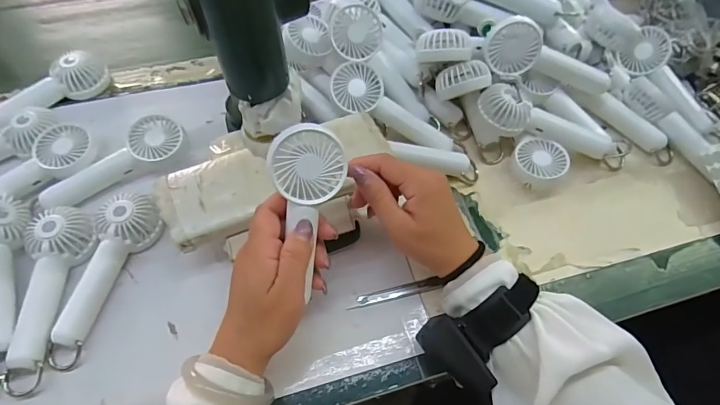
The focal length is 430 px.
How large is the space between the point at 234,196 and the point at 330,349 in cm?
16.2

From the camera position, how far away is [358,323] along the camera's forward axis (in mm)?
384

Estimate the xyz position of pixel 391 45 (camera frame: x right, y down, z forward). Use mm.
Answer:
(37, -176, 500)

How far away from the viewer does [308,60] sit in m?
0.500

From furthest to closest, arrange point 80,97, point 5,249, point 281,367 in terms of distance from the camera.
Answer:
point 80,97 → point 5,249 → point 281,367

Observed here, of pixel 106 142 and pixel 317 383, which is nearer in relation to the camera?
pixel 317 383

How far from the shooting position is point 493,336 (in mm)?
338

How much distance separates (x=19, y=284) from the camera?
389mm

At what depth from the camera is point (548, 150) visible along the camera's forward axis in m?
0.452

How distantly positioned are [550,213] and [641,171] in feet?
0.410

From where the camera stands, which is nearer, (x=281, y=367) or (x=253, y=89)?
(x=253, y=89)

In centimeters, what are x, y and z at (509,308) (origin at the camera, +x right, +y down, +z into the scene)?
(11.9, 8.5, 32.9)

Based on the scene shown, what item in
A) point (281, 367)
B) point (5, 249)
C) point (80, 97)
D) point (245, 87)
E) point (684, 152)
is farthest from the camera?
point (80, 97)

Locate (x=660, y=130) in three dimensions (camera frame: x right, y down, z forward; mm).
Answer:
(342, -80, 480)

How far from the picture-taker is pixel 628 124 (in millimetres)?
492

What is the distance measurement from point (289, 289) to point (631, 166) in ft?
1.344

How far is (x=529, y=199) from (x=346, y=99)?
224 millimetres

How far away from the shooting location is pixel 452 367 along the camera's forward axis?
345mm

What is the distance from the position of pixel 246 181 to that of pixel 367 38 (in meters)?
0.206

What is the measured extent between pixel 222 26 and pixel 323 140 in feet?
0.311

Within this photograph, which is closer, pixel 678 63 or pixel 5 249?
pixel 5 249

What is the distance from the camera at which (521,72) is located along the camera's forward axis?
1.536 feet

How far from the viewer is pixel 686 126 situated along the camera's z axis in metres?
0.473
